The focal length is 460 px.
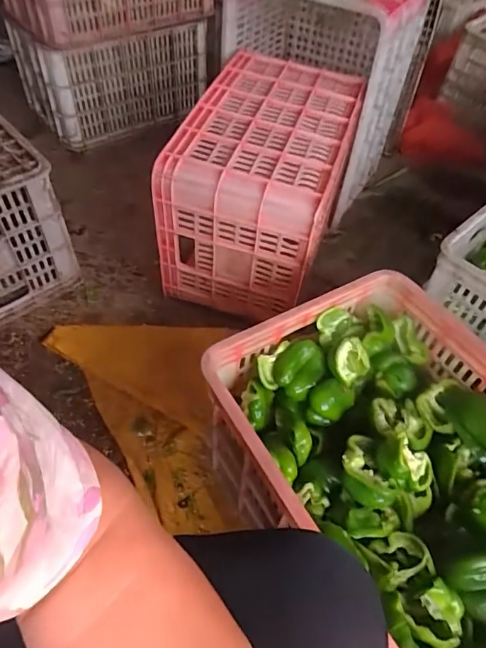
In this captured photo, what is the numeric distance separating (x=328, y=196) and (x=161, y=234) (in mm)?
290

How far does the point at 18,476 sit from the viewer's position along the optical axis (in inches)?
7.11

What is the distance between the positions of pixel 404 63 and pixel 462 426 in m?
0.831

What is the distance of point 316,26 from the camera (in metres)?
1.073

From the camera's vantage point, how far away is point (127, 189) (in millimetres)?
1257

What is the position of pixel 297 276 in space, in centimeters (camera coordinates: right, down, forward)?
(9.7, -8.5, 81.8)

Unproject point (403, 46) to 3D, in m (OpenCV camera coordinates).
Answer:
(0.338, -0.583, 0.970)

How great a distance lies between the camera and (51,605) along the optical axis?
0.234m

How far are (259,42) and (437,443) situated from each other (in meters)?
0.932

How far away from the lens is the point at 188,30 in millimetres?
1191

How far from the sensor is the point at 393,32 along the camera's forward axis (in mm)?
844

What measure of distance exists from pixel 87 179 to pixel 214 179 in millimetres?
729

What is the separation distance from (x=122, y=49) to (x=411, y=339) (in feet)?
3.490

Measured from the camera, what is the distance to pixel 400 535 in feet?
1.712

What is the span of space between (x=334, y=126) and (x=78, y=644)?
0.831 m

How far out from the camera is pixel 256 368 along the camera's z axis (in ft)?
2.113

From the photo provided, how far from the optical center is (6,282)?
0.916 metres

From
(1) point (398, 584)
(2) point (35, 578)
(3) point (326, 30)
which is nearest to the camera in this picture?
(2) point (35, 578)

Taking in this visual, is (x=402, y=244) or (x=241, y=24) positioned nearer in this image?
(x=241, y=24)

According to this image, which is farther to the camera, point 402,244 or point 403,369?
point 402,244

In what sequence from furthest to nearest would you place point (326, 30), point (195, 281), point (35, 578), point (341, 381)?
1. point (326, 30)
2. point (195, 281)
3. point (341, 381)
4. point (35, 578)

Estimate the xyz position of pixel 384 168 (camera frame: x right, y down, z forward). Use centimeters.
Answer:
(40.2, -44.3, 131.3)

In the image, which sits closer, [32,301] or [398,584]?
[398,584]
